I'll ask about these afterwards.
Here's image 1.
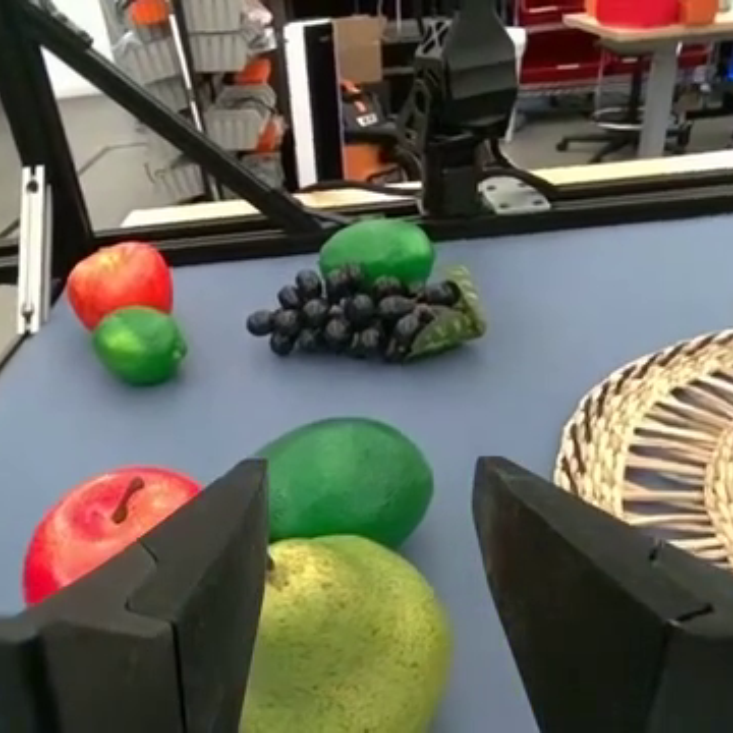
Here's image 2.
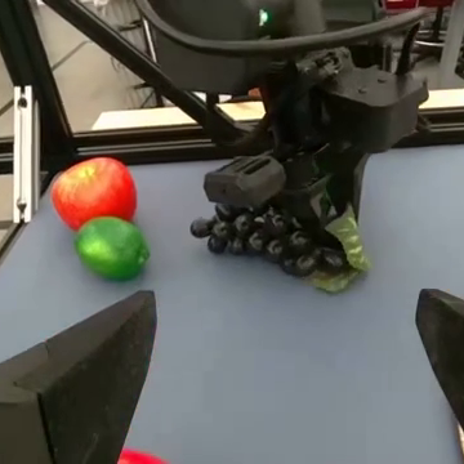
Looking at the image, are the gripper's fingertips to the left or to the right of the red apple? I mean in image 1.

right

